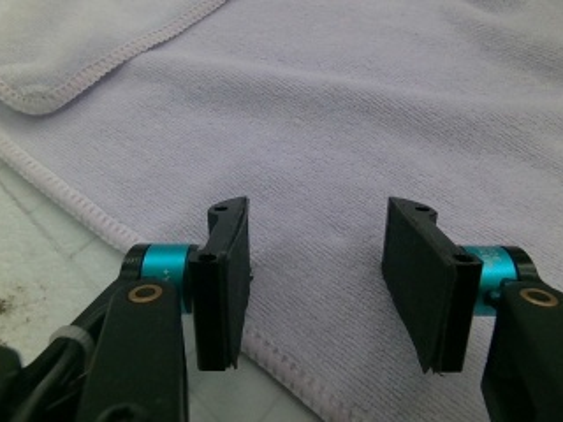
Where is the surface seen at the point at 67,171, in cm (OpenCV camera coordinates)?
(-7.3, -1.3, 12.9)

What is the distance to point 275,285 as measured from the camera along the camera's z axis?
0.109m

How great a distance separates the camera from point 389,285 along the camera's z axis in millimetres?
98

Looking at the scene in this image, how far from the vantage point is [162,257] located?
0.078 metres

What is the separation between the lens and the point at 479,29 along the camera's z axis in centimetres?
16.0

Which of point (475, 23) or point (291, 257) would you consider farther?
point (475, 23)

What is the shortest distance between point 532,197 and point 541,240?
0.045 feet

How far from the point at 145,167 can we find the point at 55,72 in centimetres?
5.8

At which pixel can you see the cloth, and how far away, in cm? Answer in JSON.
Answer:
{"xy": [317, 211], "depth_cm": 10.4}

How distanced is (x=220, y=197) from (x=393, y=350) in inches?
2.44

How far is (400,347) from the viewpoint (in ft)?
0.327

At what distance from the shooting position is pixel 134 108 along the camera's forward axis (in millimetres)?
144

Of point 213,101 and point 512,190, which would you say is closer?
point 512,190

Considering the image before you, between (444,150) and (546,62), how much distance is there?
68 millimetres

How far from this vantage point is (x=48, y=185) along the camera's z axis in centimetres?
12.7

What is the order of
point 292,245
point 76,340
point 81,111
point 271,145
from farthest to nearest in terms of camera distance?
point 81,111 > point 271,145 > point 292,245 > point 76,340

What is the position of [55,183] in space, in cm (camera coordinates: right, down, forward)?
(-7.5, -0.9, 12.7)

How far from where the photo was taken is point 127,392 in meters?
0.048
